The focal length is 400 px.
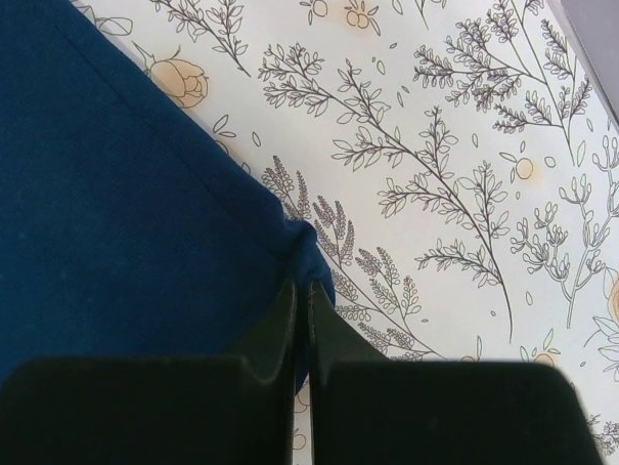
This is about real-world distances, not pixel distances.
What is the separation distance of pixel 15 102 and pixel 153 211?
0.176ft

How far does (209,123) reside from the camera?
140 mm

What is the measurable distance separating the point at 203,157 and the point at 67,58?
52 mm

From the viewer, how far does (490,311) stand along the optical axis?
0.178 metres

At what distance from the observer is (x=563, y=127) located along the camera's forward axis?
0.177 meters

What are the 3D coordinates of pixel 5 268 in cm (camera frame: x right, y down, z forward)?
(-10.2, 1.2, 13.3)

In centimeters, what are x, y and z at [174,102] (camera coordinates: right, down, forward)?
(-4.6, -4.4, 13.6)

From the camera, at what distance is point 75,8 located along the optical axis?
124mm

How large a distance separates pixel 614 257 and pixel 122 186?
0.221 meters

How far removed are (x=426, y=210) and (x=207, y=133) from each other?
0.091 m

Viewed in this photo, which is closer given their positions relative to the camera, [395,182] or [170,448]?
[170,448]

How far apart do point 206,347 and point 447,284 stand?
102 millimetres

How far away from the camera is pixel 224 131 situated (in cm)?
14.1

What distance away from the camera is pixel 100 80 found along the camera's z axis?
0.431 ft

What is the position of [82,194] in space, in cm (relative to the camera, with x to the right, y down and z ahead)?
(-7.7, -1.3, 13.5)

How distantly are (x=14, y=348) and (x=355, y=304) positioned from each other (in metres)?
0.123

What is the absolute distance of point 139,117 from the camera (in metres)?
0.136

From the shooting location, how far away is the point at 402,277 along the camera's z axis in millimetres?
165

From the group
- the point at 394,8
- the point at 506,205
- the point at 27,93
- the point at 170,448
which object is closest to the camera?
the point at 170,448

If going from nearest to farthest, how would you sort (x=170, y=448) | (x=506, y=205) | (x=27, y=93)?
(x=170, y=448)
(x=27, y=93)
(x=506, y=205)

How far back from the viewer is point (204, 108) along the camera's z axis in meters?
0.139

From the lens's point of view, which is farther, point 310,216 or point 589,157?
point 589,157

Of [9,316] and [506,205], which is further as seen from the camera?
[506,205]
